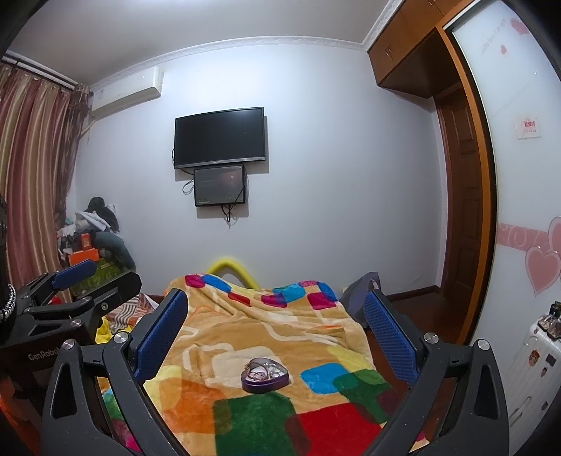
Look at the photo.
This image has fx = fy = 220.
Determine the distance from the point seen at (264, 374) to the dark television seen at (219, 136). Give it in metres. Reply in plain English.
The estimated distance from the dark television seen at (219, 136) to the point seen at (264, 374) is 1.56 m.
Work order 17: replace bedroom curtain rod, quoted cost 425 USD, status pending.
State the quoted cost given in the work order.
425 USD
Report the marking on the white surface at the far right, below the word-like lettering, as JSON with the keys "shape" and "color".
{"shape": "heart", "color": "pink"}
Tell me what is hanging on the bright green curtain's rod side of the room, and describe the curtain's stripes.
The curtain on the left isn't bright green; it has reddish-brown and beige vertical stripes.
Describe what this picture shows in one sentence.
A gripper with blue-edged fingers reaches over a bed with a colorful cover and a small purple object on it, in a room with two dark screens on a pale wall, a striped curtain and a brown door.
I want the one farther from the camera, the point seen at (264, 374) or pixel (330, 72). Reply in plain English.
Of the two, the point seen at (264, 374) and pixel (330, 72), the farther is pixel (330, 72).
